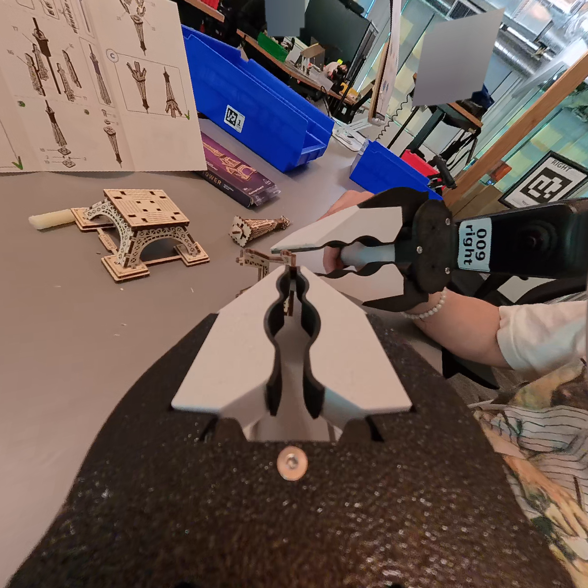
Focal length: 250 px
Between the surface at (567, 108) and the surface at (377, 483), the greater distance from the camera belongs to the surface at (567, 108).
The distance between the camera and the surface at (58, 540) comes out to 4.3cm.
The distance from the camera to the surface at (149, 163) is 29.1cm.
